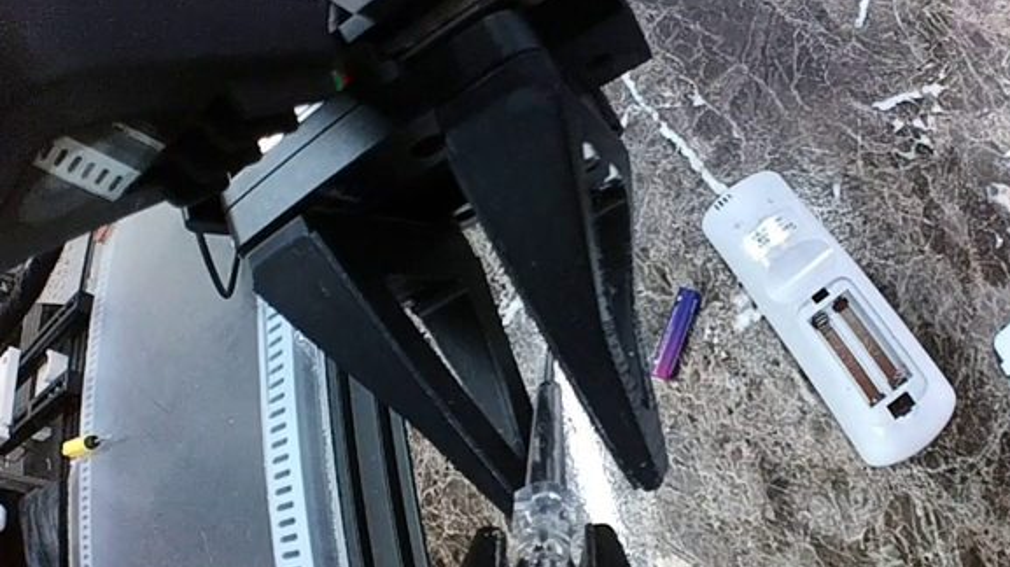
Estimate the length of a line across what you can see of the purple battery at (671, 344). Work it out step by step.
Real span ~ 4.1 cm
Endpoints: (661, 376), (691, 290)
Apparent span = sqrt((691 - 661)**2 + (376 - 290)**2) = 91 px
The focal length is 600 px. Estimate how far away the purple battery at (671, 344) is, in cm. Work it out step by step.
Depth = focal length * real span / apparent span = 600 * 4.1 / 91 = 27.0 cm
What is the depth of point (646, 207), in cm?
30.5
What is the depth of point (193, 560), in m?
0.36
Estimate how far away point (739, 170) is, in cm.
28.8
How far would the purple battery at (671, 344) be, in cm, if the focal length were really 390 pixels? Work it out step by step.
Depth = focal length * real span / apparent span = 390 * 4.1 / 91 = 17.6 cm
